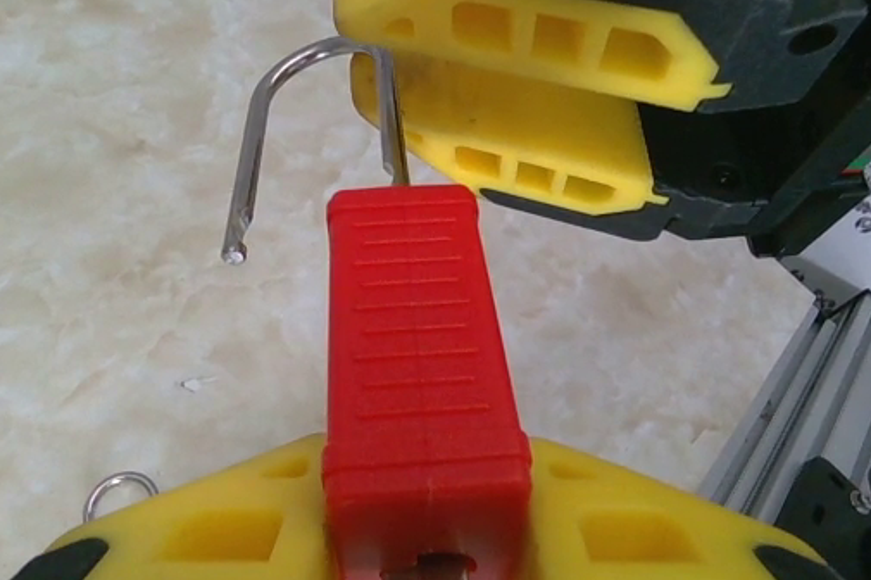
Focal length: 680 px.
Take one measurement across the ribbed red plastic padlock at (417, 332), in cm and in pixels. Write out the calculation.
Actual size ≈ 4.6 cm
Endpoints: (408, 187), (432, 549)
Size in pixels = √((432 − 408)² + (549 − 187)²) = 363 px
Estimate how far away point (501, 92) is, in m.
0.135
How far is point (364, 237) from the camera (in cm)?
8.9
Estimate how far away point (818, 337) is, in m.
0.521
